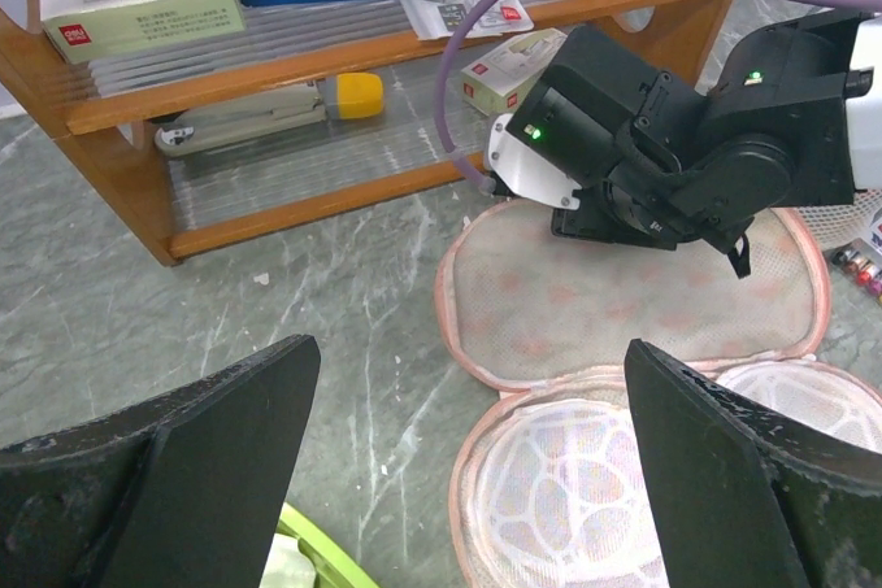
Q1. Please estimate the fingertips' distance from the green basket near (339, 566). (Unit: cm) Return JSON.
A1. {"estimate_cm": 20}

